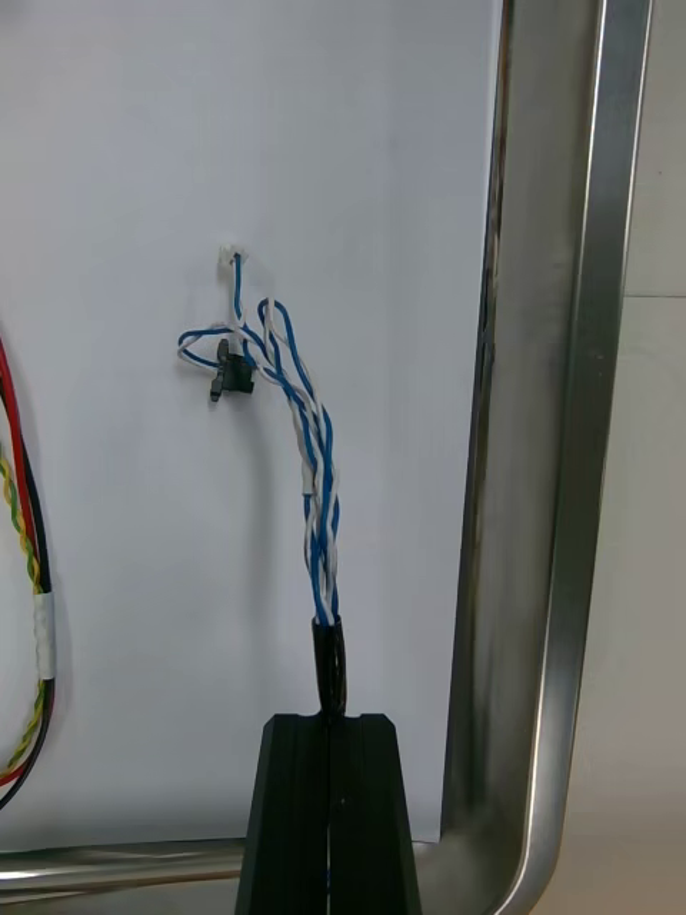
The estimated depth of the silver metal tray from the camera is 4.6 inches.
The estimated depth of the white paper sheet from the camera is 5.3 inches.
